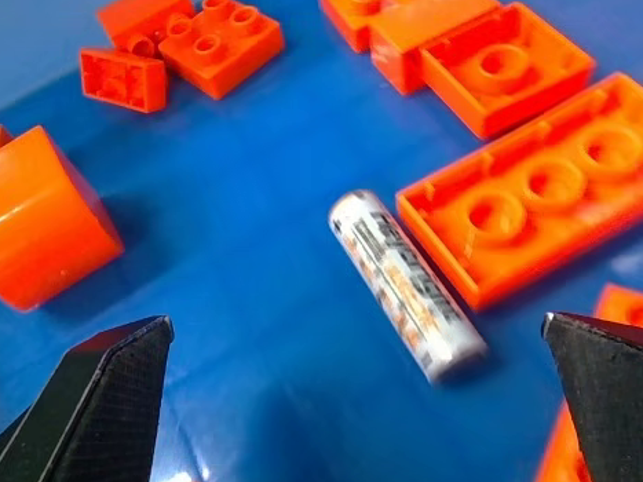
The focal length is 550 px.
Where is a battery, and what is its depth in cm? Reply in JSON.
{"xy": [408, 283], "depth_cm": 12.0}
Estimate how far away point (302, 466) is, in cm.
11.6
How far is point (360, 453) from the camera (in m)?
0.114
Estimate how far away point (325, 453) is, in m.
0.116
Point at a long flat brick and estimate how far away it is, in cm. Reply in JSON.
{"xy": [555, 181], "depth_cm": 12.8}
